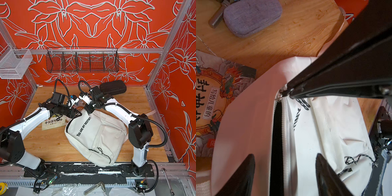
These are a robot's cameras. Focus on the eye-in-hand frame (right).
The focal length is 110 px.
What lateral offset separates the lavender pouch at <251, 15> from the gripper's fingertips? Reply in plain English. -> The left-right offset of the lavender pouch at <251, 15> with respect to the end effector is 0.070m to the left.
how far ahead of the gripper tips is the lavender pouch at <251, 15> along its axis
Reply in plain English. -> Along the tool axis, the lavender pouch at <251, 15> sits beyond the tool tip by 0.239m.
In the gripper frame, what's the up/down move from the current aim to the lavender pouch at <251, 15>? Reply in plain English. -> The end-effector-frame vertical offset from the gripper line to the lavender pouch at <251, 15> comes out to 0.126m up.
